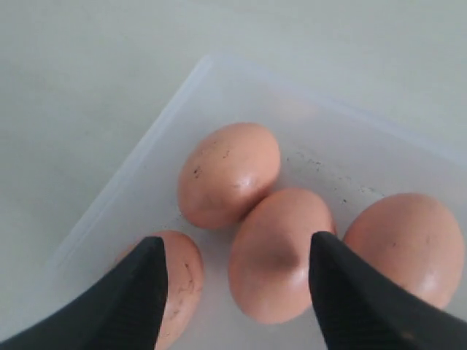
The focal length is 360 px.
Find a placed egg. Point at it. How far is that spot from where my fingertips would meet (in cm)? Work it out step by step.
Where the fingertips would meet: at (236, 261), depth ≈ 12.0 cm
Placed egg: at (229, 173), depth ≈ 15.4 cm
Ahead = object depth - fingertip depth = 15.4 - 12.0 = 3.4 cm
Right of the fingertips ≈ -0.3 cm
Down from the fingertips ≈ -2.8 cm
Straight-line distance = sqrt(ahead^2 + right^2 + down^2) = sqrt(3.4^2 + (-0.3)^2 + (-2.8)^2) = 4.4 cm
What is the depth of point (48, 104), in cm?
24.5
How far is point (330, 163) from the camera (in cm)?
19.3
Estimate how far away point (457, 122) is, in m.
0.190
